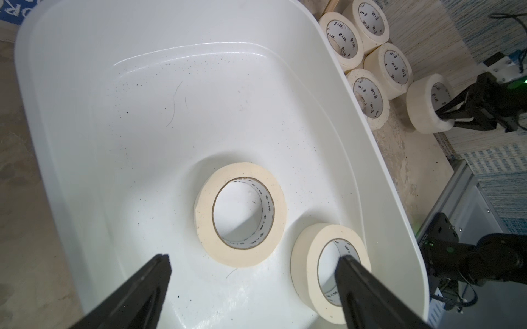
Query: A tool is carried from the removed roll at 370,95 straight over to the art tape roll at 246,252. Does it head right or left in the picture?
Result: Left.
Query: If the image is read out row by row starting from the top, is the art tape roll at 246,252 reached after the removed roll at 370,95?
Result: Yes.
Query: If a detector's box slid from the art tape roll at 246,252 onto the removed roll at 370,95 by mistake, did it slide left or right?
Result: Right.
